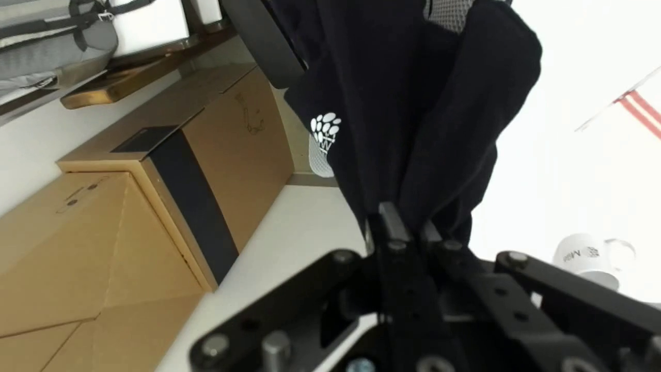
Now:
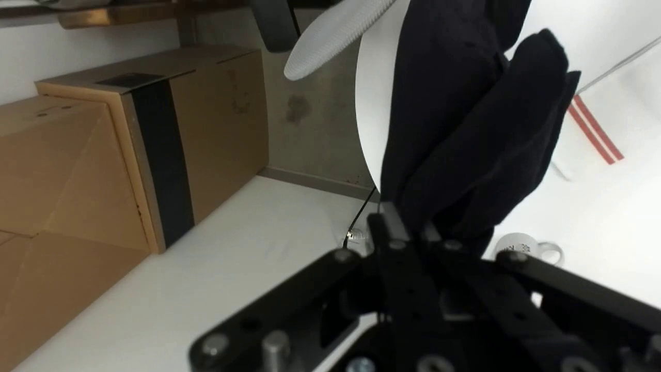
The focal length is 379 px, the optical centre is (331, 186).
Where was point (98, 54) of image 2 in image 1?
[106, 114]
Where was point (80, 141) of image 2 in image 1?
[115, 216]
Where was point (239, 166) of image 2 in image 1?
[267, 183]
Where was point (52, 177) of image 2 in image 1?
[99, 259]
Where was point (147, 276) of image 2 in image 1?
[208, 319]
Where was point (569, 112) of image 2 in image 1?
[622, 108]
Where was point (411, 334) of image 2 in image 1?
on the gripper
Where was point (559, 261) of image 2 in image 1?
[628, 256]
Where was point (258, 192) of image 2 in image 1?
[290, 203]
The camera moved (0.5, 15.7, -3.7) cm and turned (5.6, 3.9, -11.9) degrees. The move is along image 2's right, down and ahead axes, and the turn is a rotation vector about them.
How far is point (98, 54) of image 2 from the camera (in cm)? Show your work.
Same point in image 1: (106, 114)
Lens distortion: small
Without the rotation = (106, 114) rotated by (-5.6, -3.9, 11.9) degrees = (91, 101)
Parallax in y = 101 − 54 = 47 px
Pixels from centre = 101 − 186 = -85 px
Depth = (focal length × move down − pixels from centre × move ahead) / parallax = (379 × 15.7 − (-85) × (-3.7)) / 47 = (5950.3 − 314.5) / 47 = 5635.8 / 47 = 119.9 cm
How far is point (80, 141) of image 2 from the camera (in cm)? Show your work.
Same point in image 1: (115, 216)
Lens distortion: small
Without the rotation = (115, 216) rotated by (-5.6, -3.9, 11.9) degrees = (72, 205)
Parallax in y = 205 − 141 = 64 px
Pixels from centre = 205 − 186 = 19 px
Depth = (focal length × move down − pixels from centre × move ahead) / parallax = (379 × 15.7 − 19 × (-3.7)) / 64 = (5950.3 − (-70.3)) / 64 = 6020.6 / 64 = 94.1 cm
